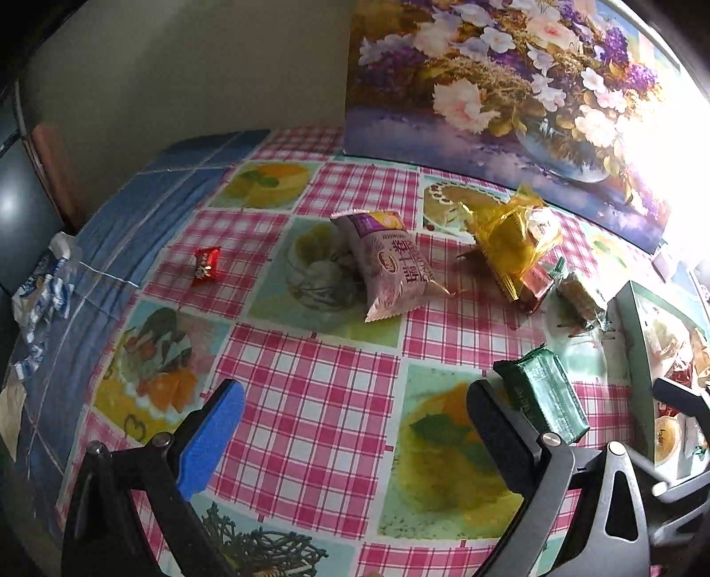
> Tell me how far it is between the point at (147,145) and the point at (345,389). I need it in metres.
0.772 metres
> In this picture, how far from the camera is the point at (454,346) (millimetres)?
187 millimetres
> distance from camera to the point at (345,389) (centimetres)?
17.0 centimetres
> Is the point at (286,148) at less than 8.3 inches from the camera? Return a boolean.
False
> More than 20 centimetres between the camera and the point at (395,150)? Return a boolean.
True
